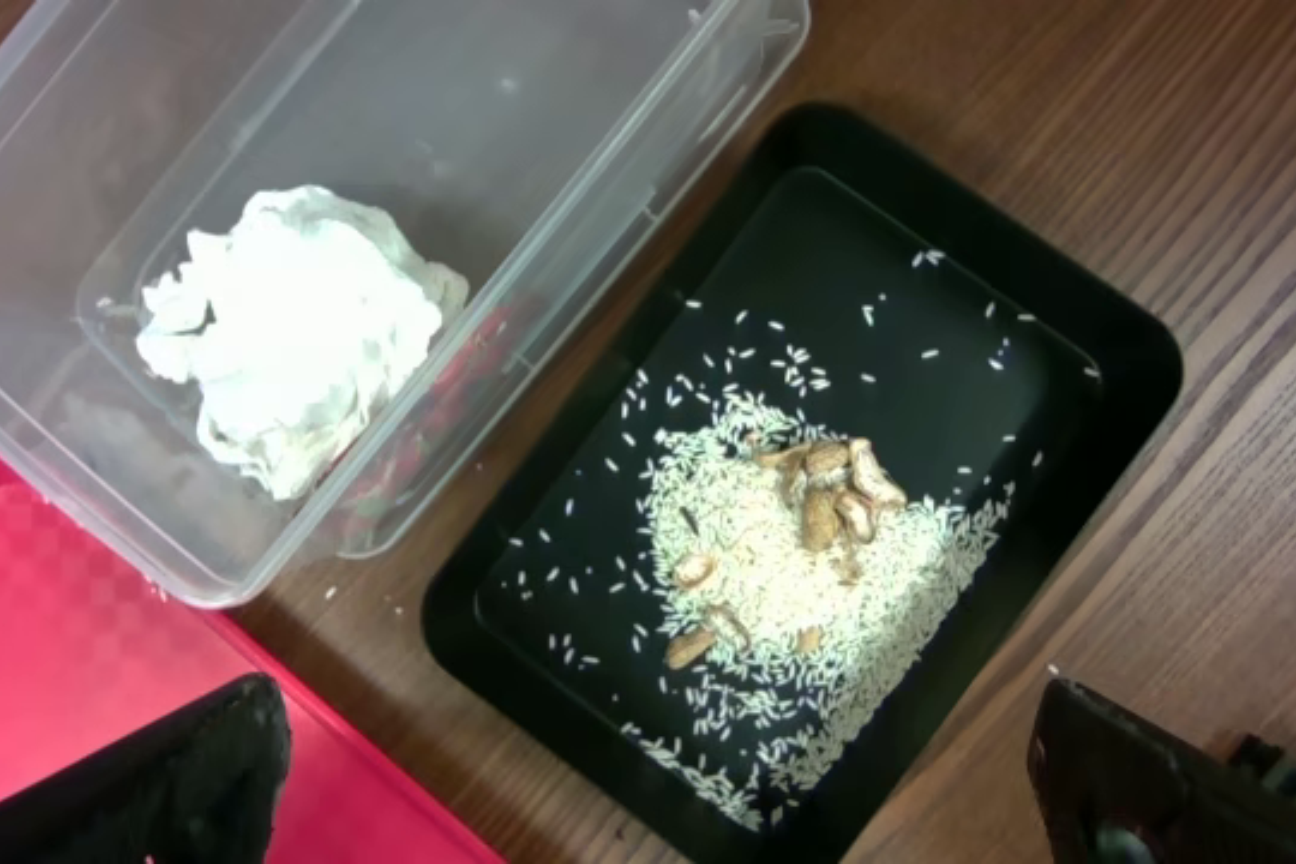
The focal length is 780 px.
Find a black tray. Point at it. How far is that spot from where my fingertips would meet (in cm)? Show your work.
Where the fingertips would meet: pixel (655, 716), depth ≈ 9.5 cm
Black tray: pixel (838, 205), depth ≈ 33.7 cm
Forward = object depth - fingertip depth = 33.7 - 9.5 = 24.2 cm
Right of the fingertips ≈ 7.9 cm
Down from the fingertips ≈ -13.2 cm
Total distance = √(forward² + right² + down²) = √(24.2² + 7.9² + (-13.2)²) = 28.7 cm
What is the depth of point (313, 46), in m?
0.35
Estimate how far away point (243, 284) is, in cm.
31.9
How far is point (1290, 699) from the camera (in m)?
0.32
